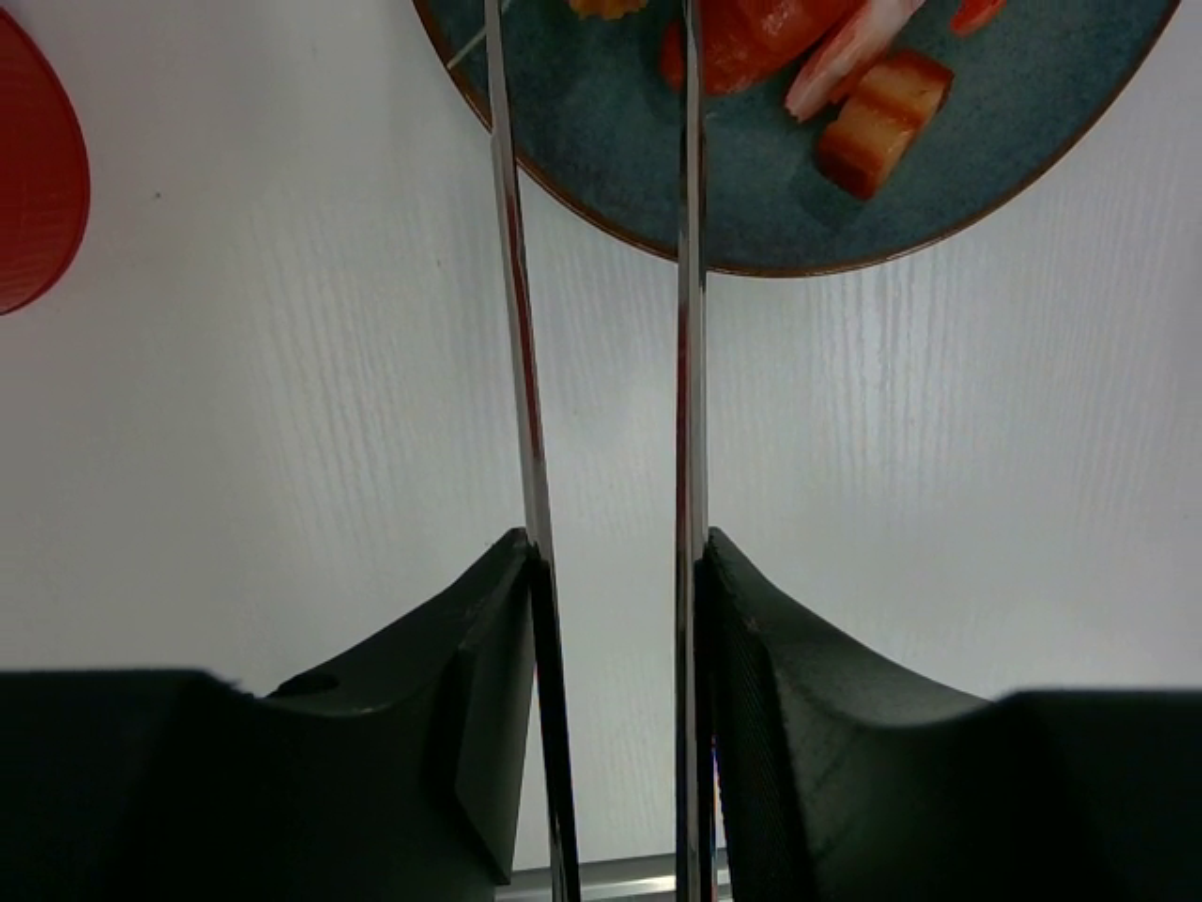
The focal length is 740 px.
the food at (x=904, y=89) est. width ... 2 centimeters.
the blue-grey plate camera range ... 20 centimeters.
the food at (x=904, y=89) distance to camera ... 19 centimeters.
